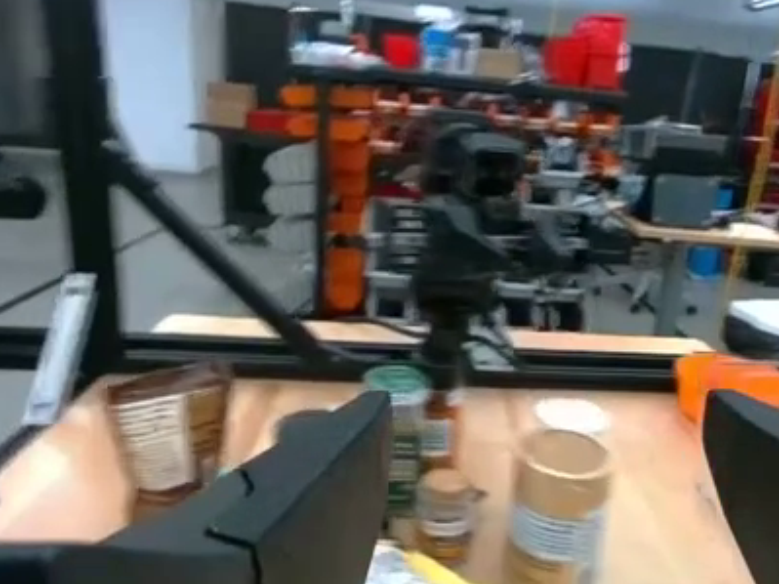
Question: Report the distance the packet located at [166, 407] lies ahead of the fingertips along the gripper's heading. Reply in plain English.
Answer: Approx. 25.3 centimetres.

Question: Which way is the packet located at [166, 407] from the fingertips, left or right, and how far? Reply in plain English.
Answer: 21.1 centimetres to the left, more or less.

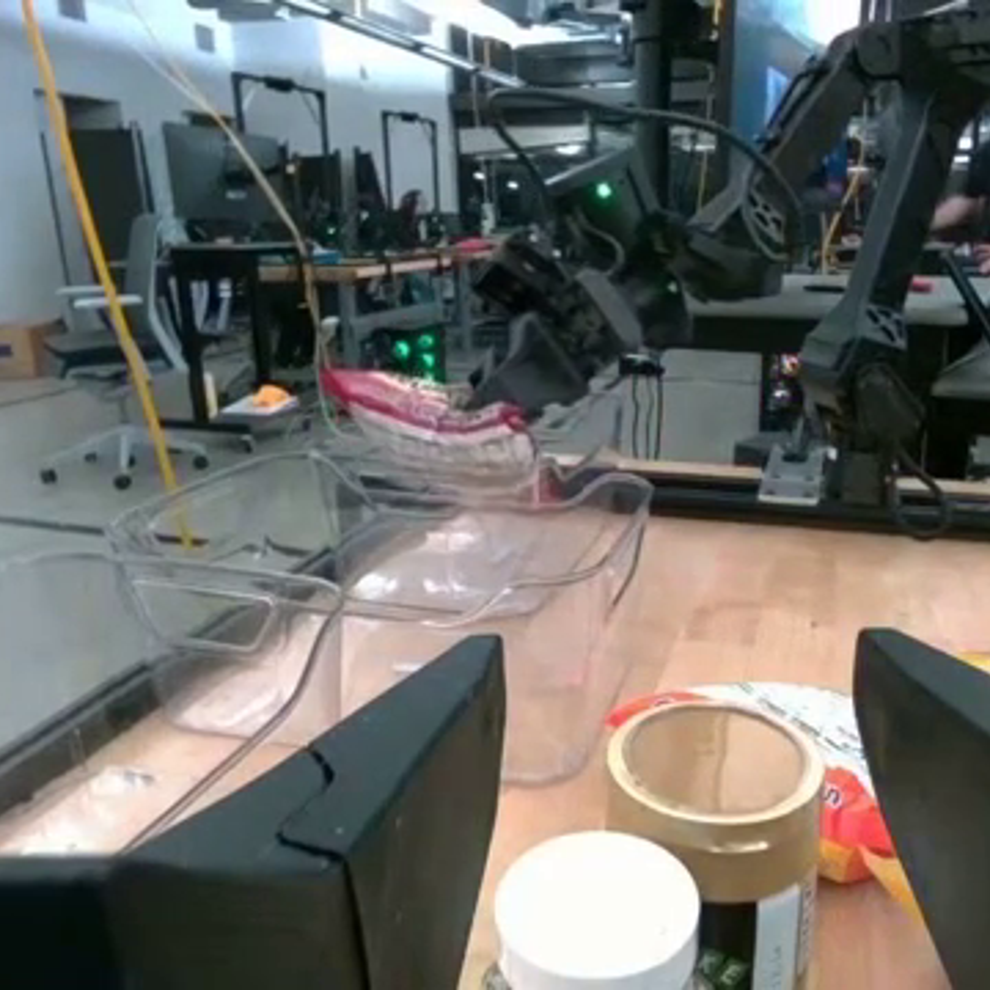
Question: Report the distance the tan-lidded jar located at [713, 768] lies ahead of the fingertips along the gripper's heading. Reply in plain English.
Answer: Approx. 11.4 centimetres.

Question: Which way is the white lid from the fingertips, left or right, and how far? Reply in plain English.
Answer: 0.9 centimetres to the left, more or less.

